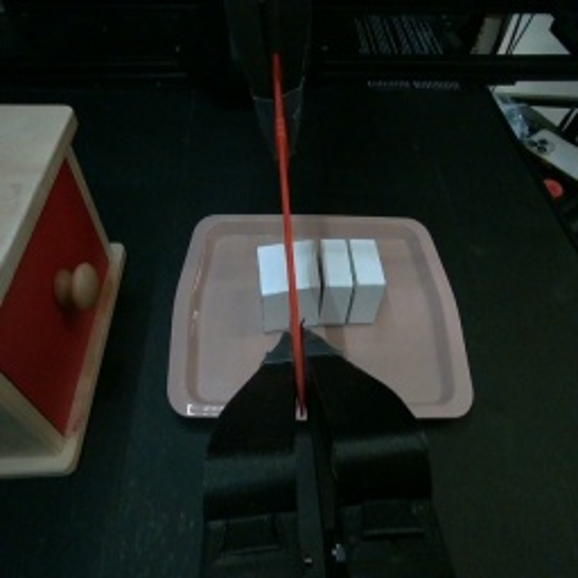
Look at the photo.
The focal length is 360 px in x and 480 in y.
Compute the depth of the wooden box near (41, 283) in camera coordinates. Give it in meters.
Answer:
0.203 meters.
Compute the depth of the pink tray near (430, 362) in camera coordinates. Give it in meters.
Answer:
0.254 meters.
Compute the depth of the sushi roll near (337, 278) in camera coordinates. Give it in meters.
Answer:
0.232 meters.
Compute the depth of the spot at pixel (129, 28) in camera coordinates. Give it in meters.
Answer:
0.488 meters.
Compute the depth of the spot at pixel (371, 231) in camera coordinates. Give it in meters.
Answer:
0.314 meters.
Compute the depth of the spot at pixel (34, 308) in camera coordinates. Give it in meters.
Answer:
0.197 meters.
